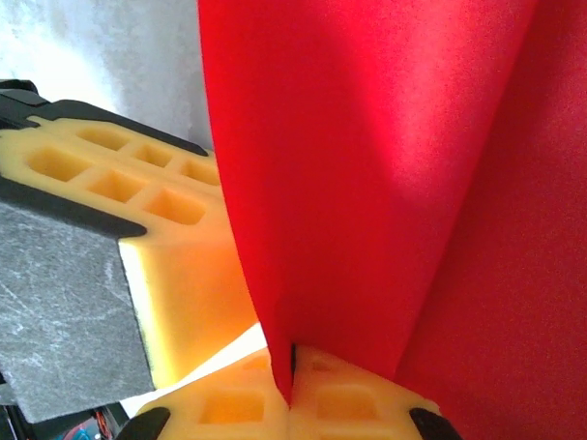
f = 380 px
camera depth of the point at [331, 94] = 7.0 centimetres
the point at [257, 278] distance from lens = 7.4 centimetres
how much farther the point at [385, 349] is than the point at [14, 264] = 2.6 centimetres
